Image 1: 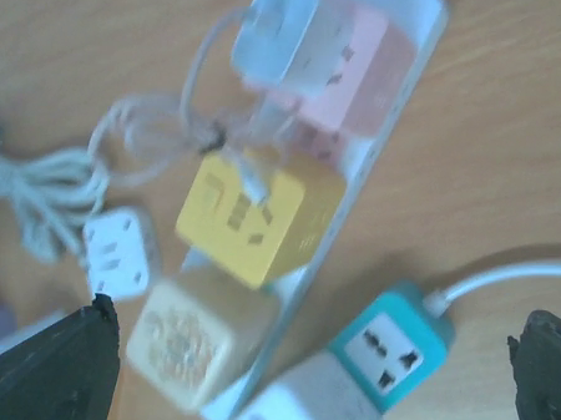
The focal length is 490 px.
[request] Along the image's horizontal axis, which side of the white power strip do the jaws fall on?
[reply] left
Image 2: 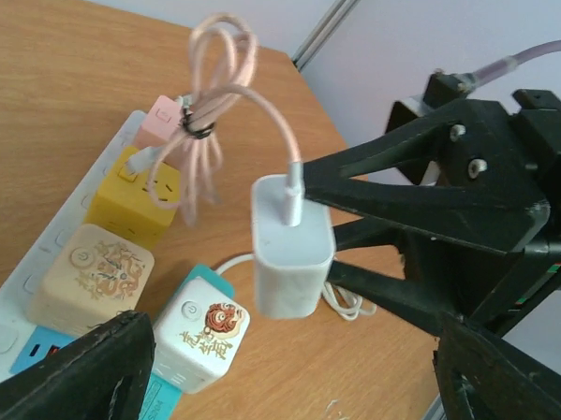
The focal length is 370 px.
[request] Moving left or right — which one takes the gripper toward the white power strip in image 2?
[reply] left
